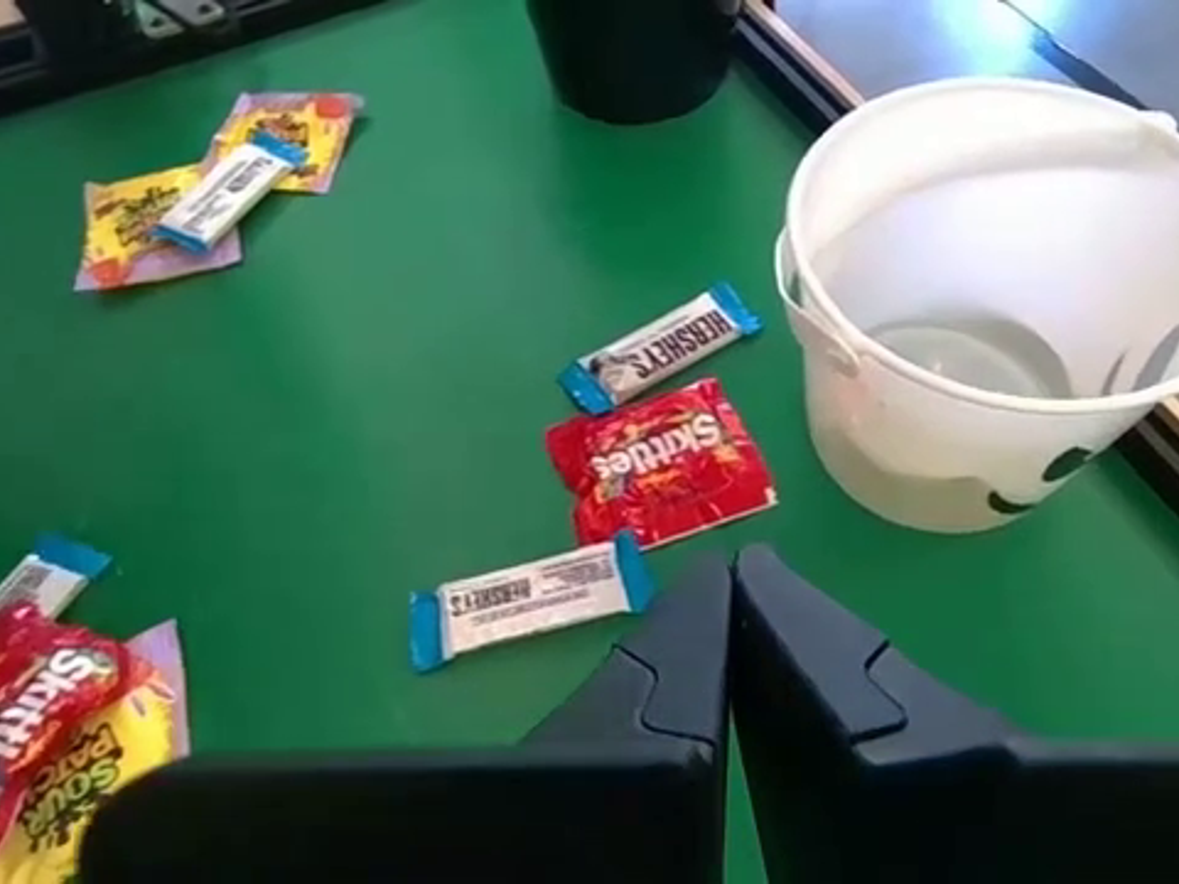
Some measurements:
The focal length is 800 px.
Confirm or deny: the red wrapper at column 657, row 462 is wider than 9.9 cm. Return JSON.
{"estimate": false}
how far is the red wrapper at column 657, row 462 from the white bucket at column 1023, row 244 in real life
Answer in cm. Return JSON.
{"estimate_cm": 17.7}
